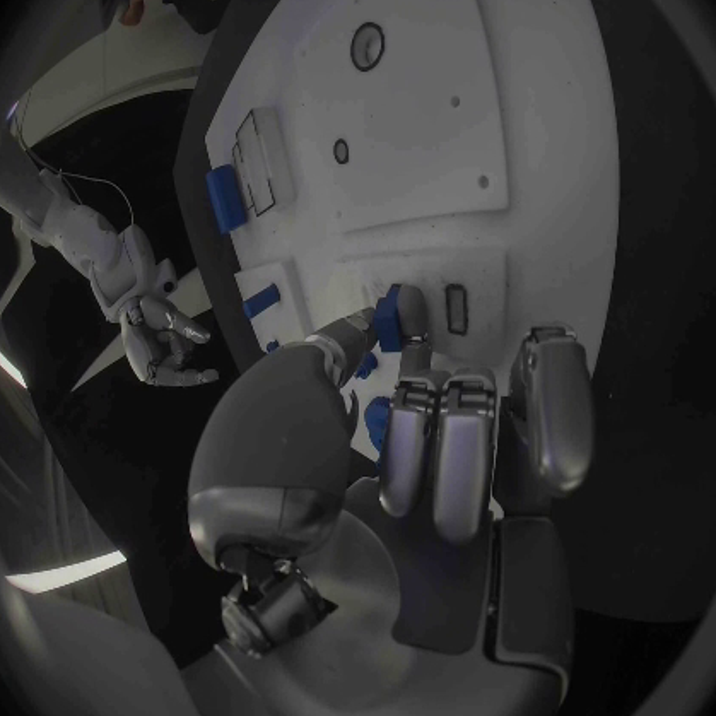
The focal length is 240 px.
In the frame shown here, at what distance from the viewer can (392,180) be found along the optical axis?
0.105 meters

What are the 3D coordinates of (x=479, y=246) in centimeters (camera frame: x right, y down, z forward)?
(5.8, -4.3, 9.7)

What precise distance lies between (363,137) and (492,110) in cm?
6.7

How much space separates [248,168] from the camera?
0.549 ft

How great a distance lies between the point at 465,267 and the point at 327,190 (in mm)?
103

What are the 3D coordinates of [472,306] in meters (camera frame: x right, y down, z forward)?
(0.057, -0.021, 0.107)

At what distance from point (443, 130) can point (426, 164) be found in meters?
0.015

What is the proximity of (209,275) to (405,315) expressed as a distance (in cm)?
51.8

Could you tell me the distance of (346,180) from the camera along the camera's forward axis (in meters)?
0.123

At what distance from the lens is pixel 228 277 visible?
37.4 centimetres

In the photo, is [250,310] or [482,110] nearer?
[482,110]

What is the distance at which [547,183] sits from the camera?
6.4 cm

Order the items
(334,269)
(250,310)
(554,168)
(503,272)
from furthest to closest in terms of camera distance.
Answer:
(250,310) > (334,269) > (503,272) > (554,168)

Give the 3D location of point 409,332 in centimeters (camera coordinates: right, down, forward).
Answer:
(2.8, -1.1, 12.5)

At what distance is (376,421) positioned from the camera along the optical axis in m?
0.205

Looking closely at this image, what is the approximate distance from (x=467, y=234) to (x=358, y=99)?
3.21 inches

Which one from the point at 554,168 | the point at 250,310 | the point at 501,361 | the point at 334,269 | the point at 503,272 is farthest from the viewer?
the point at 250,310

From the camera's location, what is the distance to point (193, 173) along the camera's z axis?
30.7 cm

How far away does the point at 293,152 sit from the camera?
148 millimetres

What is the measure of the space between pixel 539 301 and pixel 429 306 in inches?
2.31

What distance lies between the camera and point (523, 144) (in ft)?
0.207

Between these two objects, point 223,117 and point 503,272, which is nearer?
point 503,272

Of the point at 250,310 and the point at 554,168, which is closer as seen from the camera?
the point at 554,168
